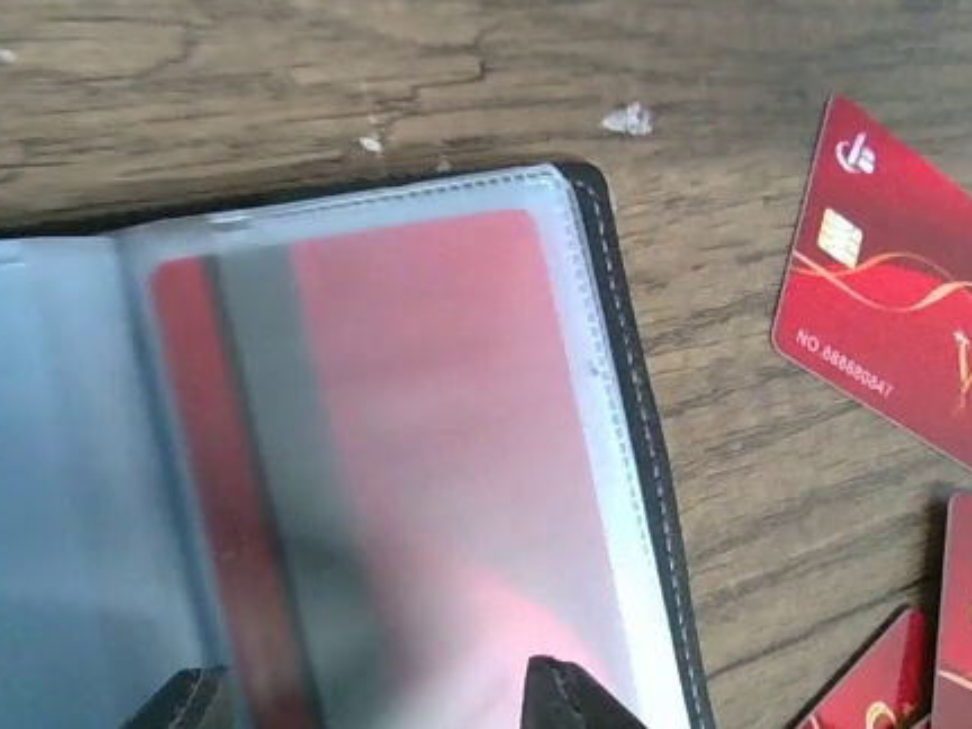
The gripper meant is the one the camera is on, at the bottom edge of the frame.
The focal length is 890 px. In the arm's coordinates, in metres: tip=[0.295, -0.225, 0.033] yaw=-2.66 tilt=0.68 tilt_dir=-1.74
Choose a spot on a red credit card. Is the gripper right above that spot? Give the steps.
Red credit card: at (923, 309)
Going straight down, the gripper lands at: (334, 692)
Offset right in the image ~ 0.129 m
Offset up in the image ~ 0.058 m
Image right, in the arm's axes = (cos(yaw), sin(yaw)) = (cos(-2.66), sin(-2.66)) = (-0.886, -0.463)
Image up, in the arm's axes = (-sin(yaw), cos(yaw)) = (0.463, -0.886)
Move = offset right * image right + offset up * image up = 0.129 * (-0.886, -0.463) + 0.058 * (0.463, -0.886) = (-0.087, -0.111) m
Target = tip + move = (0.295, -0.225) + (-0.087, -0.111) = (0.208, -0.336) m
Length of the move = sqrt((-0.087)**2 + (-0.111)**2) = 0.141 m
Lined up (within 0.02 m)? 0.141 >= 0.02, so no
